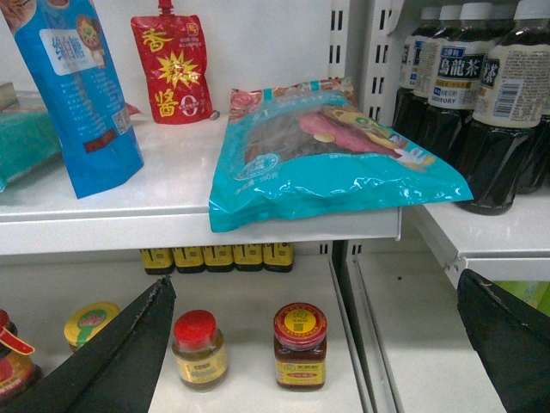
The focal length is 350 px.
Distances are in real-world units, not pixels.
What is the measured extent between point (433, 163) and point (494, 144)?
10.9cm

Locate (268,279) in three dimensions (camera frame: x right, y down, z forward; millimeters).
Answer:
(-28, 128, 695)

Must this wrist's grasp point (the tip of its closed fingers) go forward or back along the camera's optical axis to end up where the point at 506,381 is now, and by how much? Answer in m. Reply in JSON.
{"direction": "back", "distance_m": 0.017}

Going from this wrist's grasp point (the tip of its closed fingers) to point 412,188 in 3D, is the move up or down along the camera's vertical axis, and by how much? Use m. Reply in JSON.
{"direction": "up", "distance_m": 0.044}

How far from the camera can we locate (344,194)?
26.6 centimetres

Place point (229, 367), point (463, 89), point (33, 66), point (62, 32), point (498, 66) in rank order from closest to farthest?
point (33, 66)
point (62, 32)
point (498, 66)
point (463, 89)
point (229, 367)

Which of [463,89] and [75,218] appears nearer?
[75,218]

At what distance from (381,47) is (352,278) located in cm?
42.2

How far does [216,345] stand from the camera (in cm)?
46.0

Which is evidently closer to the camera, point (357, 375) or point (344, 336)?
point (357, 375)

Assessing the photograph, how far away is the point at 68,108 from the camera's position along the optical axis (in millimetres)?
285

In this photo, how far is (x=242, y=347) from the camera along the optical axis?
0.55 meters

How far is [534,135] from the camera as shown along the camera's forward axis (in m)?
0.35

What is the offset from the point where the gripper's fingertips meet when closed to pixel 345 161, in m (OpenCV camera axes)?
(0.043, -0.067, 0.184)

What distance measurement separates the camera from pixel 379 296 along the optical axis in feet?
2.15

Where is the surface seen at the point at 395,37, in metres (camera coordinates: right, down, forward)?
(0.181, -0.285, 0.548)

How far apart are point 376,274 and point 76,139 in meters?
0.58

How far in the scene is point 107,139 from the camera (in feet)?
1.08

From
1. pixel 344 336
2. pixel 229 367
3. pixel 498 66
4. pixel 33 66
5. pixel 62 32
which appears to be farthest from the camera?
pixel 344 336

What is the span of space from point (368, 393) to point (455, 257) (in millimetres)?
283

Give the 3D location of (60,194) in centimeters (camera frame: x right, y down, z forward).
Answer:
(-21.5, -2.1, 33.3)

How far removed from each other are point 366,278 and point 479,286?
2.043 ft

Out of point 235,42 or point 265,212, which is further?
point 235,42

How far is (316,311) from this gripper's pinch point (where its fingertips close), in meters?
0.39

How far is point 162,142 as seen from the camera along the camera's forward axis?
0.46 metres

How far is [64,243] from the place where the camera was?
0.30 m

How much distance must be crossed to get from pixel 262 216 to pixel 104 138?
0.580ft
